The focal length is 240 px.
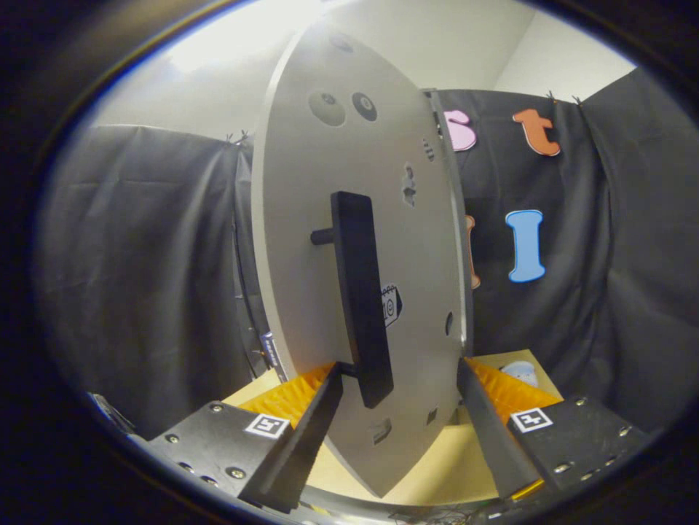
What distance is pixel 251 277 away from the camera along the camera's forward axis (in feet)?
3.545

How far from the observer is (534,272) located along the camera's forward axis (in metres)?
0.709

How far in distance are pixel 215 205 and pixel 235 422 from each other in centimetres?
120.0

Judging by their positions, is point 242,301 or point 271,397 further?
point 242,301

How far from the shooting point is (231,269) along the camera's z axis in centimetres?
106.9

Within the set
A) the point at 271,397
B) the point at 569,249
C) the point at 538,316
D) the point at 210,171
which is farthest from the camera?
the point at 210,171

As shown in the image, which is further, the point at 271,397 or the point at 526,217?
the point at 526,217

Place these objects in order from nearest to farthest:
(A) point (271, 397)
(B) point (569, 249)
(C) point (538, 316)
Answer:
1. (A) point (271, 397)
2. (B) point (569, 249)
3. (C) point (538, 316)

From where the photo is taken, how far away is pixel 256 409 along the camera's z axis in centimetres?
8.8

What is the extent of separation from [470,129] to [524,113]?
29.7 centimetres

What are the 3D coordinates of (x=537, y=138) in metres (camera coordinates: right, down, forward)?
(0.707, -0.602, 0.605)

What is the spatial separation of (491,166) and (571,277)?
0.601 m

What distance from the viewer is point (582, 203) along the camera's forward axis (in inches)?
22.37

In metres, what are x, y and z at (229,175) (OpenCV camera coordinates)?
(-0.655, -0.516, 1.069)

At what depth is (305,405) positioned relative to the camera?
0.322ft

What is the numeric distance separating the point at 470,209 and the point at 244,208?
1.013m

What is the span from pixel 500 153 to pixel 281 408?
1012 millimetres

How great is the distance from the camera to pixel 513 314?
30.05 inches

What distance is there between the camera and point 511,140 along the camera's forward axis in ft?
2.154

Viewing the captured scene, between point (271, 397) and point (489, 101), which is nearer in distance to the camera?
point (271, 397)

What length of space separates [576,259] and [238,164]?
167.6cm

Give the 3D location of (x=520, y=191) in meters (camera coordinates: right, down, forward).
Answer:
(0.615, -0.320, 0.686)

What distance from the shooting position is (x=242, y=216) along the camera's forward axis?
3.544 feet
